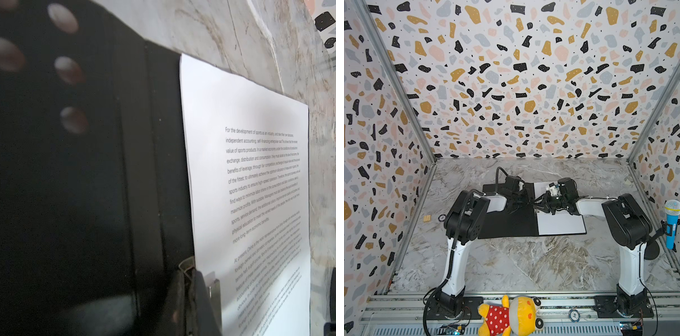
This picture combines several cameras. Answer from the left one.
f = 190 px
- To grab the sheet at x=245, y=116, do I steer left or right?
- Right, I think.
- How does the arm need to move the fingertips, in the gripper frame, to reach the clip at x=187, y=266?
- Shift 0.1 centimeters left, 0.3 centimeters up and 0.8 centimeters forward.
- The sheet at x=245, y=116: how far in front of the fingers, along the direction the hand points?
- About 8.7 centimeters.
